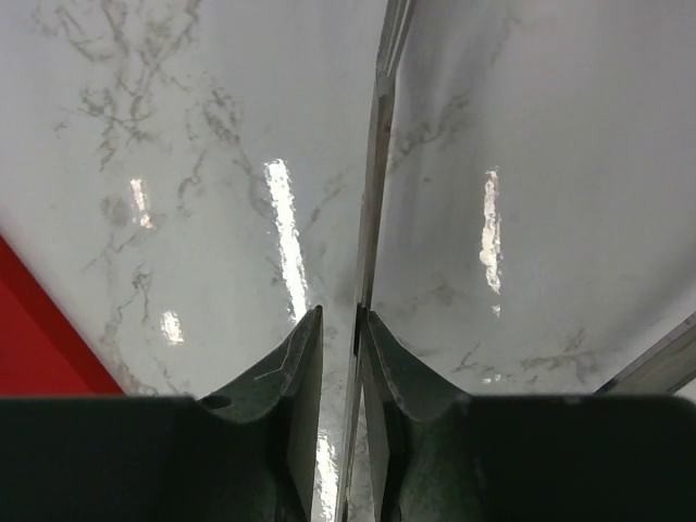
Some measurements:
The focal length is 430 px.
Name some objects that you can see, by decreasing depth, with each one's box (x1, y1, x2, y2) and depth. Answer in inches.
- red object: [0, 237, 123, 396], 7.7 in
- gray metal object: [598, 313, 696, 394], 5.6 in
- gray metal object: [336, 0, 415, 521], 5.1 in

